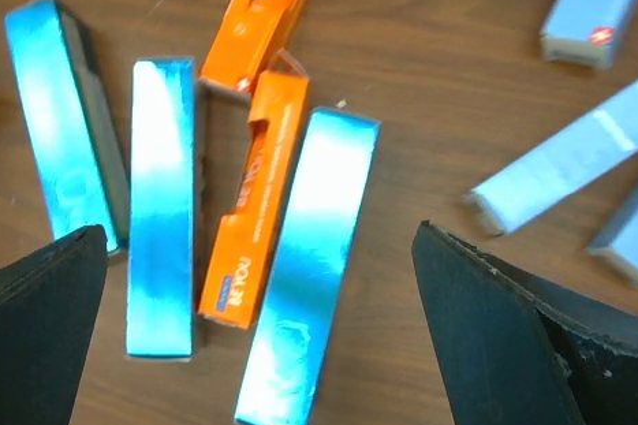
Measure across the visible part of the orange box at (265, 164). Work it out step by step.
Real span ~ 16.8 cm
Edge pixels: (224, 322), (292, 63)
Apparent span = sqrt((292 - 224)**2 + (322 - 63)**2) = 268 px
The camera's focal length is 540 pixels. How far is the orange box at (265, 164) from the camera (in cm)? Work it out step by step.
Depth = focal length * real span / apparent span = 540 * 16.8 / 268 = 33.9 cm
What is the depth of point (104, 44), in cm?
41.3
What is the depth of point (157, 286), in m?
0.32
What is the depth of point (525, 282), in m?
0.10
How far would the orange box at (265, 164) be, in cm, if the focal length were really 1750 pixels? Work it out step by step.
Depth = focal length * real span / apparent span = 1750 * 16.8 / 268 = 109.7 cm
